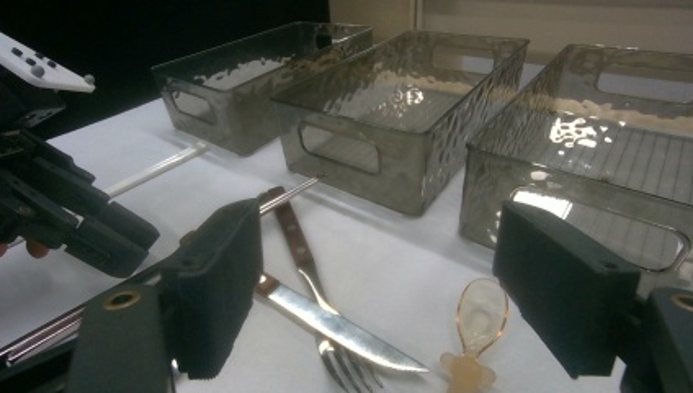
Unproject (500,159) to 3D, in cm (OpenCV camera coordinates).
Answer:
(9.3, -2.2, 21.2)

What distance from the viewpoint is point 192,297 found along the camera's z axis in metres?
0.064

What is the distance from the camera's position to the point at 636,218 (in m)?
0.181

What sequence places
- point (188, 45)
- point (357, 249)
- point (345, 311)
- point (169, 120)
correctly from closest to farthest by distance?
1. point (345, 311)
2. point (357, 249)
3. point (169, 120)
4. point (188, 45)

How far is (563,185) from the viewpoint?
195mm

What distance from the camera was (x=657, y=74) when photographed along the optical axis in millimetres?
348

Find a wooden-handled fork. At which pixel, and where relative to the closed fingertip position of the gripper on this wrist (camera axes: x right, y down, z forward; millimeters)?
(298, 246), offset (-44, 30, 148)

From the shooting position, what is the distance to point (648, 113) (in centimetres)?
36.7

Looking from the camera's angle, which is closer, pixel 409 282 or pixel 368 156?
pixel 409 282

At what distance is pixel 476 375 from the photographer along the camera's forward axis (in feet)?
0.579

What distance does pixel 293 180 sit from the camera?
1.135 feet

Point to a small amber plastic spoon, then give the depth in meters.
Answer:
[478,321], 0.211 meters

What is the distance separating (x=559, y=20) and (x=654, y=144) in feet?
1.721

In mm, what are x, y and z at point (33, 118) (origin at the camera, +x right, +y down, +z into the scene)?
(-200, -50, 226)

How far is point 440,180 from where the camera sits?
29.6 centimetres

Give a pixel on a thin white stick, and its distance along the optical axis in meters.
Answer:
(154, 172), 0.377 meters

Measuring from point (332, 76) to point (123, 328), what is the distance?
357 millimetres

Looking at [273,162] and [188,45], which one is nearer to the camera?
[273,162]

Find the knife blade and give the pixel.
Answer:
(334, 328)

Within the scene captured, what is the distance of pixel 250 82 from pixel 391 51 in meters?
0.194

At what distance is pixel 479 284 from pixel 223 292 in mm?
201
